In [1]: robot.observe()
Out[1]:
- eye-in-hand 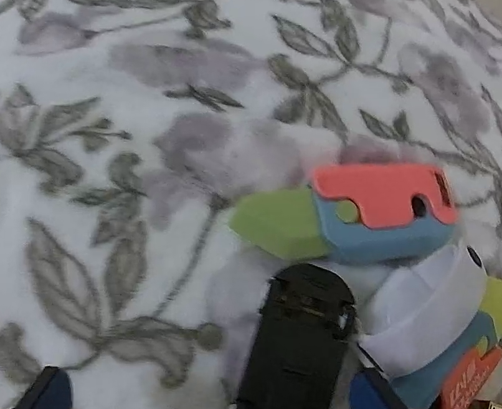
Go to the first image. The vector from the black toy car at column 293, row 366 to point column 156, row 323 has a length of 2.3 inches.
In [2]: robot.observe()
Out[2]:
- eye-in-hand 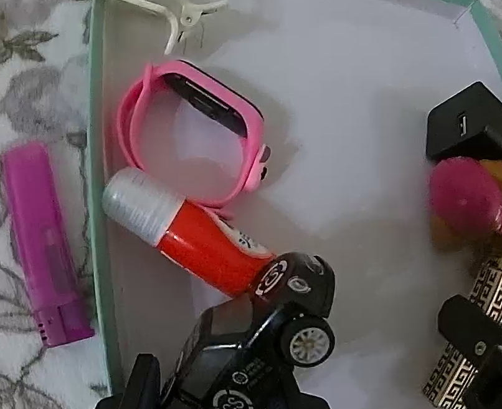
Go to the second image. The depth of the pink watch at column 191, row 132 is 6.1 inches.
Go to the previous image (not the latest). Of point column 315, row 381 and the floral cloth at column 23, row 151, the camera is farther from the floral cloth at column 23, row 151.
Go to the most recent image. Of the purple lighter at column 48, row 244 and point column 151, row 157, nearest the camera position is the purple lighter at column 48, row 244.
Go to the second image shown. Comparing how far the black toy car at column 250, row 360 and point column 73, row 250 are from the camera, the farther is point column 73, row 250.
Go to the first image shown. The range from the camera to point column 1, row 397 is 4.6 inches.
